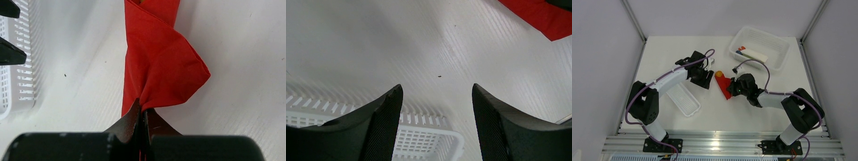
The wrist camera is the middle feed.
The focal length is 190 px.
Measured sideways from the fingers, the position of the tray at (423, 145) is 2.1 centimeters left.
